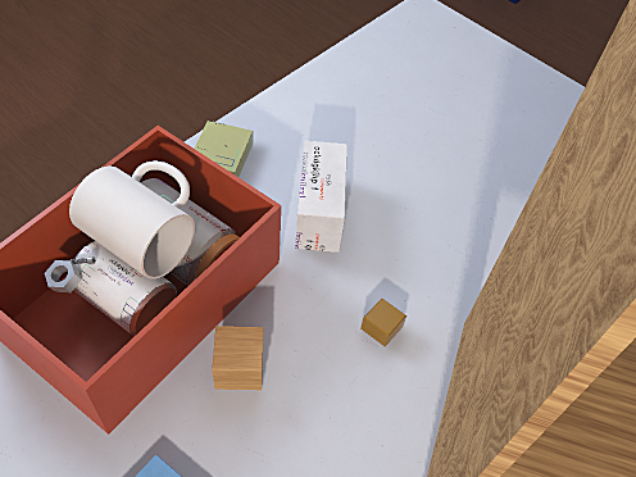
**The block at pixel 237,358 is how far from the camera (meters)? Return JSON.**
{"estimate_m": 0.748}

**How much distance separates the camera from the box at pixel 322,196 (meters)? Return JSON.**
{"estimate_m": 0.869}

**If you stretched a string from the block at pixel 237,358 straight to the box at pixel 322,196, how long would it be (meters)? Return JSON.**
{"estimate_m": 0.241}

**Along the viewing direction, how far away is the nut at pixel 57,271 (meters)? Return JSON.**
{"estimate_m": 0.766}

